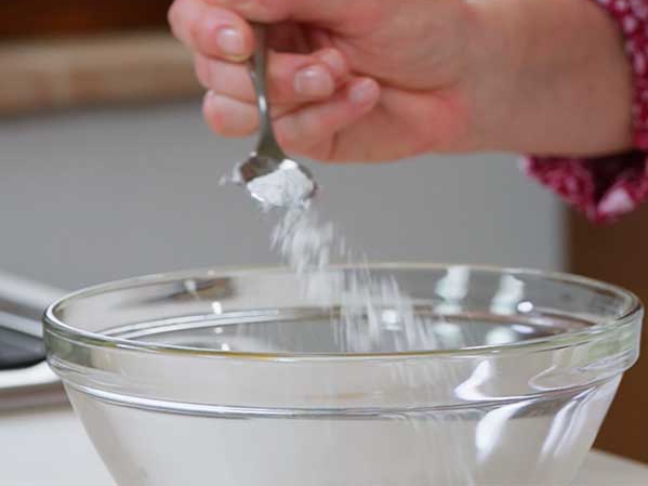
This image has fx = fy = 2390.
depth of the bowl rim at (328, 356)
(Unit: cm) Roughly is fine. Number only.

79

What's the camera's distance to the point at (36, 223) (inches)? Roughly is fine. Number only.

71

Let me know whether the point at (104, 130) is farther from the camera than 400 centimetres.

No

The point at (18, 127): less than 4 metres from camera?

Yes

